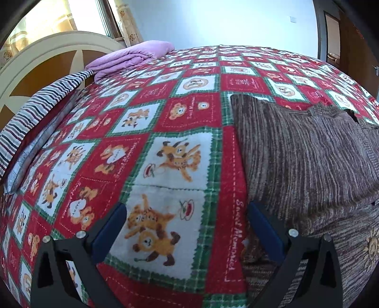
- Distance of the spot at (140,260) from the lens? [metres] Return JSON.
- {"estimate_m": 0.086}
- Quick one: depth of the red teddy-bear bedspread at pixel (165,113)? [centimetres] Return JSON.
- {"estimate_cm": 21.3}
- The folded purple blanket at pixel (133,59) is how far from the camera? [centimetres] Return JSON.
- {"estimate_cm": 60.5}
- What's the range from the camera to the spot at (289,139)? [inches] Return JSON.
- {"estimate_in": 5.0}
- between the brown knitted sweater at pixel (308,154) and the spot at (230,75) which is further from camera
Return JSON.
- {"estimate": "spot at (230,75)"}
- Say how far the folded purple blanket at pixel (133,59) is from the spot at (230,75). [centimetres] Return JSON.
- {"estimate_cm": 63.1}
